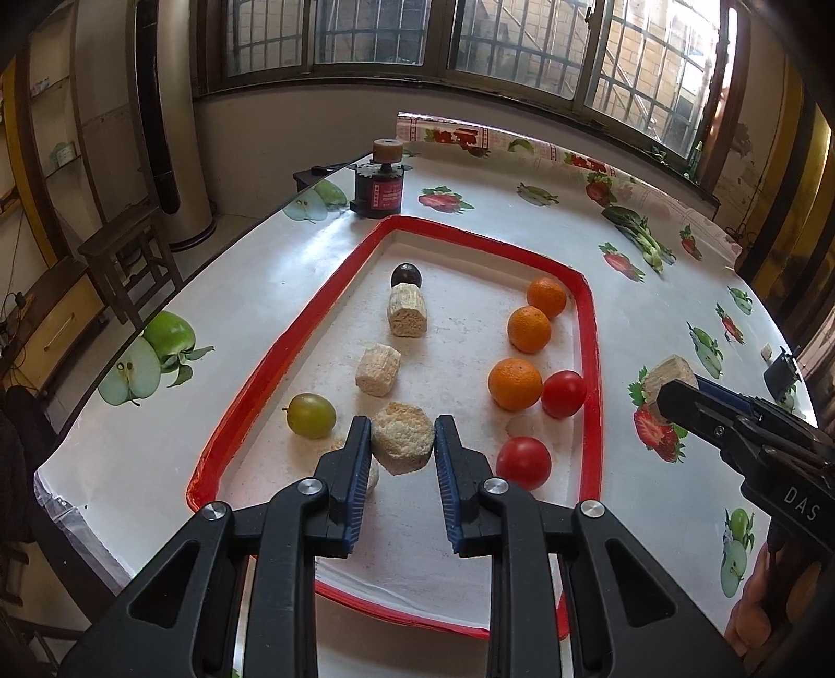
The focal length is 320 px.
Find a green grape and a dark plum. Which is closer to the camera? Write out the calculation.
Green grape: at (311, 415), depth ≈ 16.8 cm
Dark plum: at (405, 275), depth ≈ 25.0 cm
Depths: 16.8 < 25.0
Closer: green grape
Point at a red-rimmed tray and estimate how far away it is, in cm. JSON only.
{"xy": [588, 334], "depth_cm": 23.2}
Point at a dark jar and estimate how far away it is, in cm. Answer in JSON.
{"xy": [378, 185], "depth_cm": 32.8}
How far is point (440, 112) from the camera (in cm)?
108.1
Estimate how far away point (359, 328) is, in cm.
24.1
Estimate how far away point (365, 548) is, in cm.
14.1
